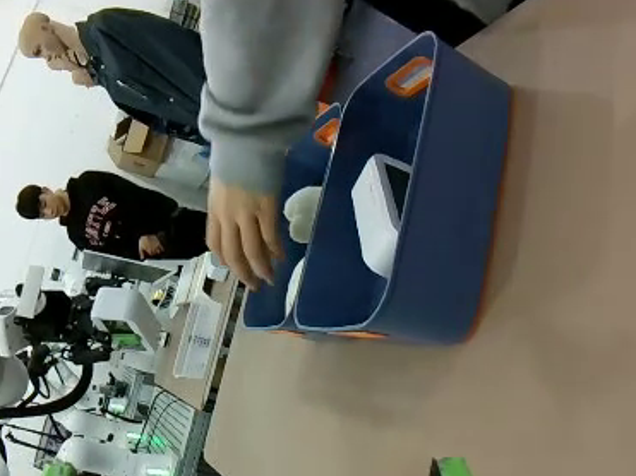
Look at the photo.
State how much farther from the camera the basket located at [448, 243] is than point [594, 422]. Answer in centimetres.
14.0 centimeters.

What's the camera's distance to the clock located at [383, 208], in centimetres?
55.5 centimeters.

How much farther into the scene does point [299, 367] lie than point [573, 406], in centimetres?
46.5 centimeters.

